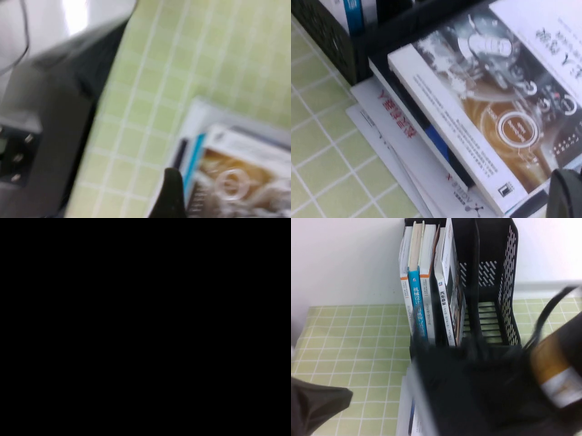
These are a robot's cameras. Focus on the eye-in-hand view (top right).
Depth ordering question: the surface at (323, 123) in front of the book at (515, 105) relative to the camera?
no
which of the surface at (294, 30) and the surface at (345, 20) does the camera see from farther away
surface at (294, 30)
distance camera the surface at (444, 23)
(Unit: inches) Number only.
16.3
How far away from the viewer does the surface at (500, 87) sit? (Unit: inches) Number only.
14.9
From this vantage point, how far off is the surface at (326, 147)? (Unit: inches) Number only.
16.3
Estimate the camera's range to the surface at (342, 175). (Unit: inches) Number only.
15.8
